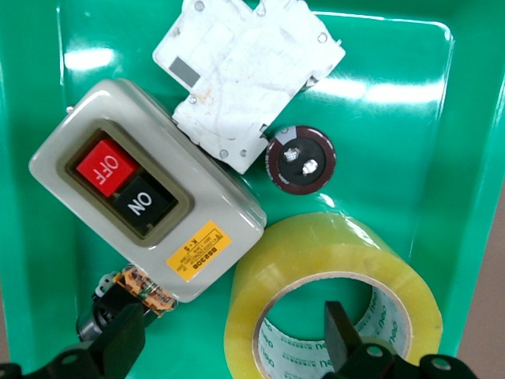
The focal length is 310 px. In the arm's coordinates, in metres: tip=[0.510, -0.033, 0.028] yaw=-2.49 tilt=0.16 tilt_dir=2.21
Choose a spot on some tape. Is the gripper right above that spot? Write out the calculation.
Tape: pixel (316, 245)
Where the gripper would land: (235, 308)
Gap right in the image ≈ 0.041 m
Gap up in the image ≈ 0.038 m
Image right, in the arm's axes = (cos(yaw), sin(yaw)) = (cos(-2.49), sin(-2.49)) = (-0.795, -0.606)
Image up, in the arm's axes = (-sin(yaw), cos(yaw)) = (0.606, -0.795)
Move = gap right * image right + gap up * image up = 0.041 * (-0.795, -0.606) + 0.038 * (0.606, -0.795) = (-0.010, -0.055) m
Goal = tip + move = (0.510, -0.033) + (-0.010, -0.055) = (0.500, -0.088) m
Length of the move = sqrt((-0.010)^2 + (-0.055)^2) = 0.056 m
Lined up (within 0.02 m)? 0.056 >= 0.02, so no
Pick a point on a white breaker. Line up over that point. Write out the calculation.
White breaker: pixel (244, 70)
Where the gripper would land: (235, 308)
Gap right in the image ≈ 0.007 m
Gap up in the image ≈ 0.120 m
Image right, in the arm's axes = (cos(yaw), sin(yaw)) = (cos(-2.49), sin(-2.49)) = (-0.795, -0.606)
Image up, in the arm's axes = (-sin(yaw), cos(yaw)) = (0.606, -0.795)
Move = gap right * image right + gap up * image up = 0.007 * (-0.795, -0.606) + 0.120 * (0.606, -0.795) = (0.067, -0.100) m
Goal = tip + move = (0.510, -0.033) + (0.067, -0.100) = (0.577, -0.133) m
Length of the move = sqrt(0.067^2 + (-0.100)^2) = 0.120 m
Lined up before the move (within 0.02 m)? 0.120 >= 0.02, so no
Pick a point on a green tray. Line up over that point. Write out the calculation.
Green tray: pixel (395, 158)
Where the gripper would land: (235, 308)
Gap right in the image ≈ 0.096 m
Gap up in the image ≈ 0.074 m
Image right, in the arm's axes = (cos(yaw), sin(yaw)) = (cos(-2.49), sin(-2.49)) = (-0.795, -0.606)
Image up, in the arm's axes = (-sin(yaw), cos(yaw)) = (0.606, -0.795)
Move = gap right * image right + gap up * image up = 0.096 * (-0.795, -0.606) + 0.074 * (0.606, -0.795) = (-0.031, -0.117) m
Goal = tip + move = (0.510, -0.033) + (-0.031, -0.117) = (0.479, -0.150) m
Length of the move = sqrt((-0.031)^2 + (-0.117)^2) = 0.121 m
Lined up before the move (within 0.02 m)? 0.121 >= 0.02, so no
